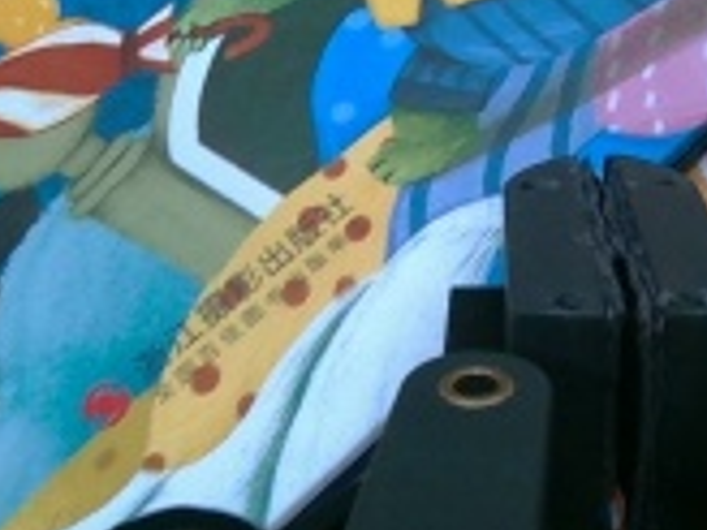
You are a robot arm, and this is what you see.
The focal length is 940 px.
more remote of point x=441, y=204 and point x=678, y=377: point x=441, y=204
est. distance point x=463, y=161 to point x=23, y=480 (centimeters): 5.4
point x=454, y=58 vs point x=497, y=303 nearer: point x=497, y=303
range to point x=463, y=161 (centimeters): 10.2
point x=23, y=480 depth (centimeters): 10.0
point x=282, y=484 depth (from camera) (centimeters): 9.3
